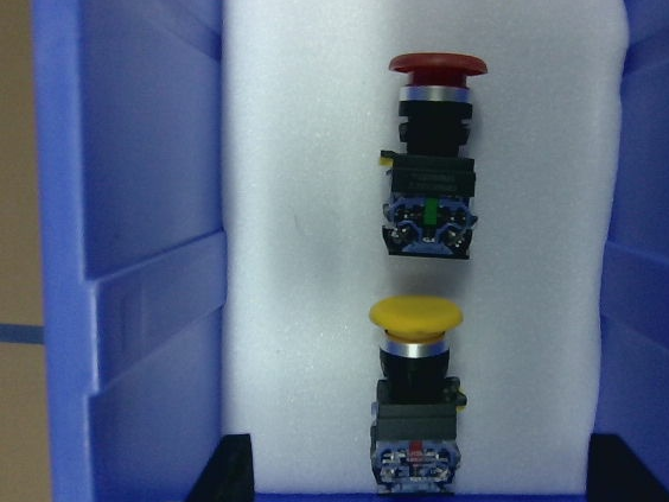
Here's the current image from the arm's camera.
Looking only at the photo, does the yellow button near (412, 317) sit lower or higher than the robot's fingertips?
higher
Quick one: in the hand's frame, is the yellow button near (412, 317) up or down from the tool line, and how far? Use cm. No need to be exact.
2 up
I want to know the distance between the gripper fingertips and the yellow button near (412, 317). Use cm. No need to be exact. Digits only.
7
